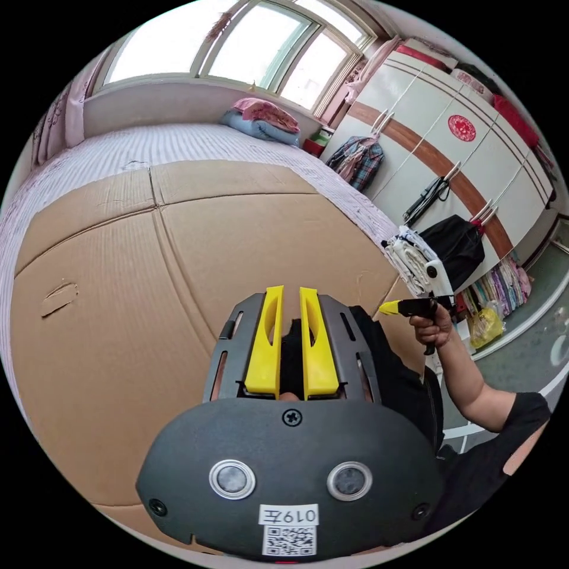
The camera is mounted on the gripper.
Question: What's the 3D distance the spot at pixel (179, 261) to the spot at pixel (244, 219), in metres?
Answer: 0.236 m

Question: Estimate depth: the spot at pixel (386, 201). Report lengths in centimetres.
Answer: 189.8 cm

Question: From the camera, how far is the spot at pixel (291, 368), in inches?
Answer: 10.2 in

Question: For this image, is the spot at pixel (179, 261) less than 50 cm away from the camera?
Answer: Yes

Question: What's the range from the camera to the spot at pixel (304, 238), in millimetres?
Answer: 523 mm

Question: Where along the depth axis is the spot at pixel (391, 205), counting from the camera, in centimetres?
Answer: 187.5 cm

